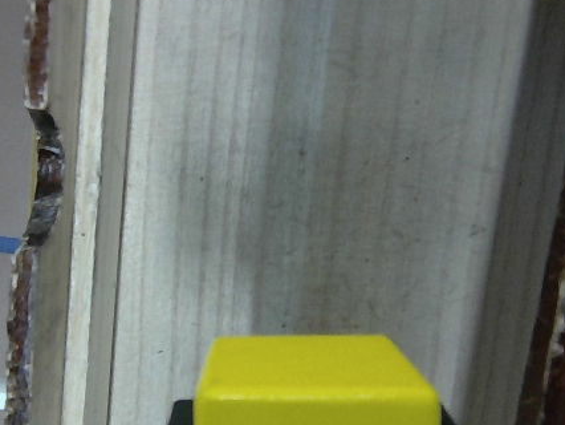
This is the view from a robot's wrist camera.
further back: point (300, 154) or point (39, 223) = point (300, 154)
